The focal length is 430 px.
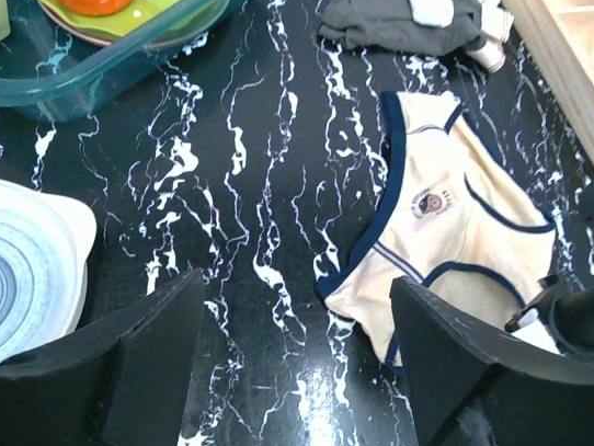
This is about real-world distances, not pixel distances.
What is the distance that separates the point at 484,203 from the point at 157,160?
0.330 m

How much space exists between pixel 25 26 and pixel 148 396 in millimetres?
476

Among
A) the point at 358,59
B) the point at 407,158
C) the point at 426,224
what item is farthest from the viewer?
the point at 358,59

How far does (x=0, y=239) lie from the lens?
34.9 cm

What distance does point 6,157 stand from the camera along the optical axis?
0.386m

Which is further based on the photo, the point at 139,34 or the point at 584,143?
the point at 584,143

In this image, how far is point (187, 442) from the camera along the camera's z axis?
0.328 meters

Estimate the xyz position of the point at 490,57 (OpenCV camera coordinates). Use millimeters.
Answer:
(226, -193, 491)

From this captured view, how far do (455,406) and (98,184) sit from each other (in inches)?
14.84

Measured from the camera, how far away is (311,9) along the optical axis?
0.505 metres

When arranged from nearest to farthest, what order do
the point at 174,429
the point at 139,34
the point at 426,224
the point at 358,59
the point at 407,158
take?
the point at 174,429
the point at 139,34
the point at 426,224
the point at 407,158
the point at 358,59

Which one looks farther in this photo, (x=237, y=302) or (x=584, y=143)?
(x=584, y=143)

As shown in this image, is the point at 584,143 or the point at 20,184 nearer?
the point at 20,184

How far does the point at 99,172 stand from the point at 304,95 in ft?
0.719

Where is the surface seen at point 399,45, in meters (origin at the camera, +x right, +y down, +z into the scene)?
(0.120, -0.208, 0.496)

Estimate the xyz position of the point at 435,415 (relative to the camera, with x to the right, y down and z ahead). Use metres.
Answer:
(0.033, 0.046, 0.100)

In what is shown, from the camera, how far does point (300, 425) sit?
13.53 inches

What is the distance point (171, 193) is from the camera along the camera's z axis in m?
0.397

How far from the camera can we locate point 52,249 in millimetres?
347

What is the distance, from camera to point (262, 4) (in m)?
0.496

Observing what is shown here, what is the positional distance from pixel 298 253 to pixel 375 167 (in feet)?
0.412

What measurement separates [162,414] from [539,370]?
85 mm

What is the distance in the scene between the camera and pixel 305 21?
1.631ft
